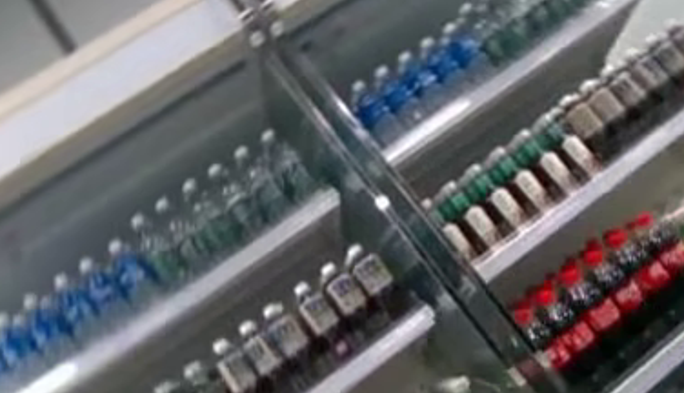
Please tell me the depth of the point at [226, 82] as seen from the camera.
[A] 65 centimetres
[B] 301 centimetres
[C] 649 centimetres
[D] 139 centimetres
D
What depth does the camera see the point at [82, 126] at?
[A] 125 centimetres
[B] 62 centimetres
A
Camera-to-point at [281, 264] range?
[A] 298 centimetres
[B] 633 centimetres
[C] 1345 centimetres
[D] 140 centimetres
D
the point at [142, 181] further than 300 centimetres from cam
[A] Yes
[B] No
B
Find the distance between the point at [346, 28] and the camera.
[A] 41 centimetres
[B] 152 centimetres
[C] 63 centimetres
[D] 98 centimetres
B
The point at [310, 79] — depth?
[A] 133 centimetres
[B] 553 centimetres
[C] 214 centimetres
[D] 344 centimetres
A
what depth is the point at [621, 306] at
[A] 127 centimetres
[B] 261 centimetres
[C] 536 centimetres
A
